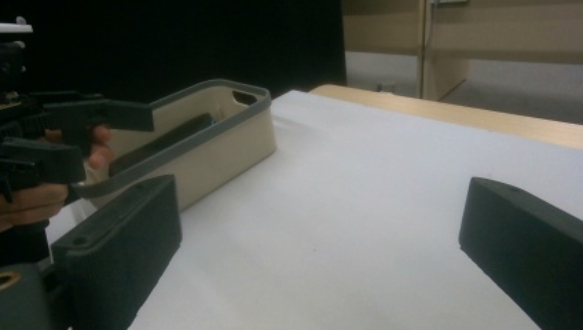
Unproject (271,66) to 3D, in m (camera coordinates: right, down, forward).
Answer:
(-0.083, -0.421, 1.283)

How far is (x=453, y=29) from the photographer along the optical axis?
1469 millimetres

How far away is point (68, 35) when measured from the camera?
2.750 feet

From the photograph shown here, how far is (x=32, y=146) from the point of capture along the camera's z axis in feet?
0.562

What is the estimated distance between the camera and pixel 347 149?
43.1 centimetres

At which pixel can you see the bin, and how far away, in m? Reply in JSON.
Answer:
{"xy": [227, 147], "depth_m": 0.394}

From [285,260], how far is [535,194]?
0.259 metres

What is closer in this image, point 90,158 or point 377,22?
point 90,158

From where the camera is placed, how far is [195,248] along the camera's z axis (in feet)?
1.076

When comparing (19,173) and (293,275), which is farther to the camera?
(293,275)

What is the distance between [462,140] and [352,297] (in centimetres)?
27.0

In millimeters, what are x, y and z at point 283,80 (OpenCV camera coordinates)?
(-32, -381, 1350)

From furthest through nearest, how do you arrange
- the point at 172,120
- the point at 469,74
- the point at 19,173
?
the point at 469,74 > the point at 172,120 > the point at 19,173

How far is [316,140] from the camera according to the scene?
0.467 metres

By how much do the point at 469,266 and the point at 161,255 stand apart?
26.2 cm

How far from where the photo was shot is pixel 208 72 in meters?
1.125

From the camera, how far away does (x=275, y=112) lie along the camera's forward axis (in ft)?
1.939
